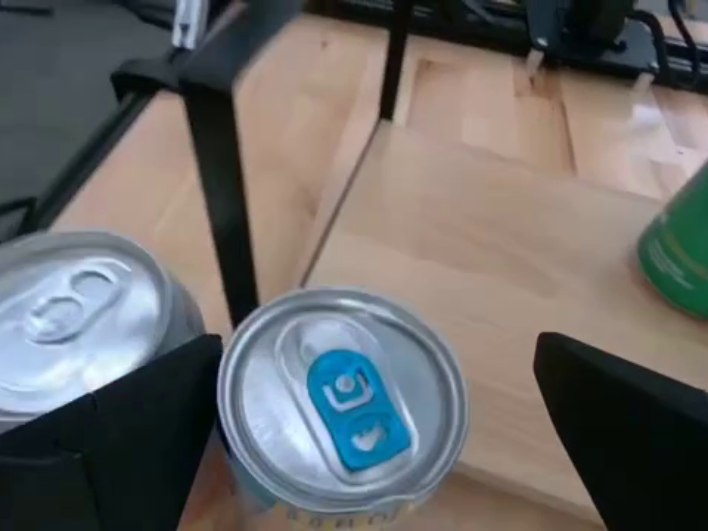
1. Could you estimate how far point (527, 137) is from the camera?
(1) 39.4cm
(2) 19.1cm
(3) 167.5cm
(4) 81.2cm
1
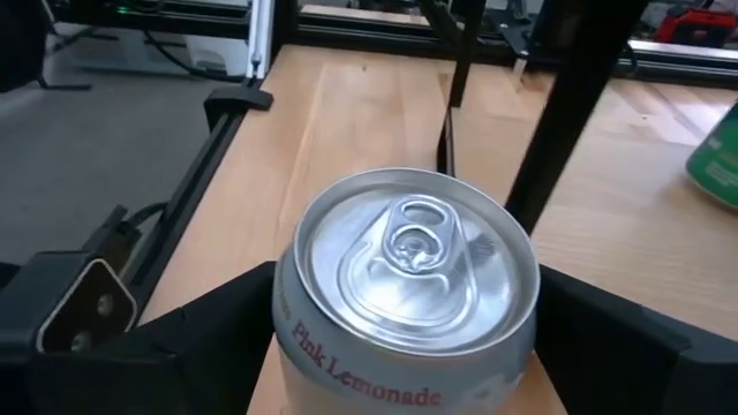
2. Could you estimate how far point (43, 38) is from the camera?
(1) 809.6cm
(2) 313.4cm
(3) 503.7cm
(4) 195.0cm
4
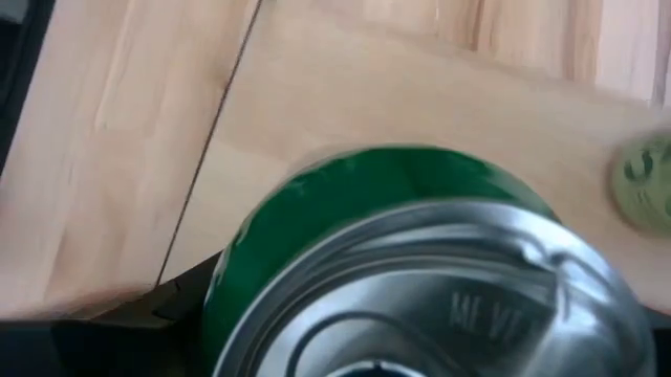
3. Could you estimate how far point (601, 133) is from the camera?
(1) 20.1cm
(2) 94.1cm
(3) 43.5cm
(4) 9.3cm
1
